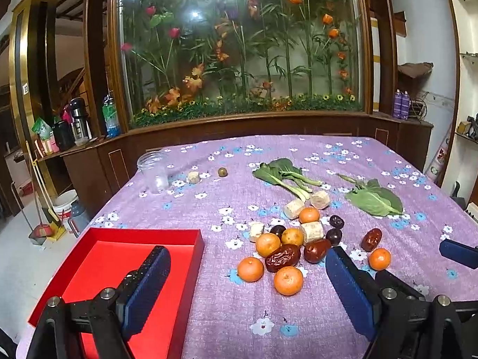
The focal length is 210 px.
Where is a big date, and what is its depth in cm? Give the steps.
Position in the image: (283, 257)
Endpoints: (264, 263), (300, 250)
Size in the image = √((300 - 264)² + (263 - 250)²) = 38 px
Real size ≈ 5.1 cm
Distance from the camera = focal length × real size / size in the image = 210 × 5.1 / 38 = 28.2 cm
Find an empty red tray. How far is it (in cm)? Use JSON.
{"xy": [117, 260], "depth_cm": 29.6}
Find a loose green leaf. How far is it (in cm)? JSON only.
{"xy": [375, 199], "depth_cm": 37.5}
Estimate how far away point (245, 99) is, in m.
1.379
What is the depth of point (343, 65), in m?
1.266
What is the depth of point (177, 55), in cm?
118.4
